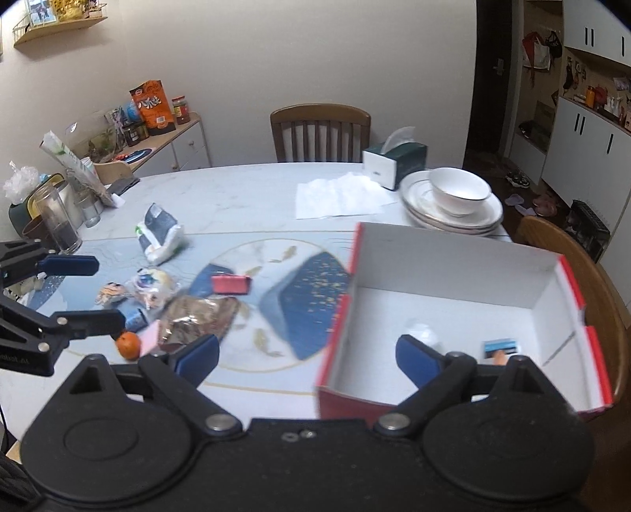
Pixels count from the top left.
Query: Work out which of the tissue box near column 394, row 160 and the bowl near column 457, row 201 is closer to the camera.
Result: the bowl
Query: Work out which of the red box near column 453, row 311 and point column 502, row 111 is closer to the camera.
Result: the red box near column 453, row 311
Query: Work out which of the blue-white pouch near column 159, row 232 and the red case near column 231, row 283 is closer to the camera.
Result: the red case
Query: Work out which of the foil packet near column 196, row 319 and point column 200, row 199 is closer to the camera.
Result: the foil packet near column 196, row 319
